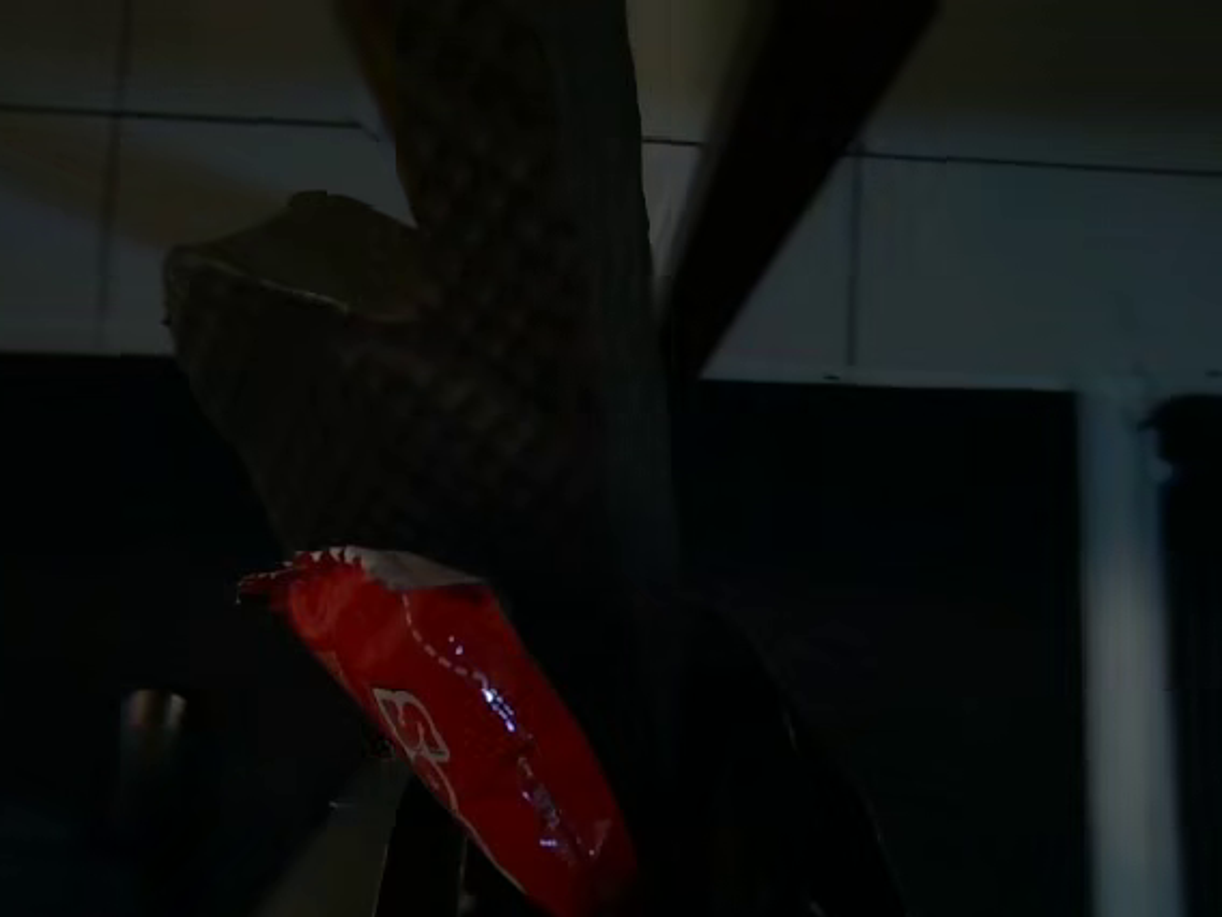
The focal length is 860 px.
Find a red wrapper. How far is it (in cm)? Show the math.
Position in the image: (470, 735)
Opposite edges: (329, 550), (632, 880)
Span in pixels = sqrt((632 - 329)^2 + (880 - 550)^2) = 448 px
Real span ≈ 3.2 cm
Depth = focal length * real span / span in pixels = 860 * 3.2 / 448 = 6.1 cm
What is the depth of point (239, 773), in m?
0.603
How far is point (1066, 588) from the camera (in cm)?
61.1
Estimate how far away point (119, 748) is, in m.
0.604
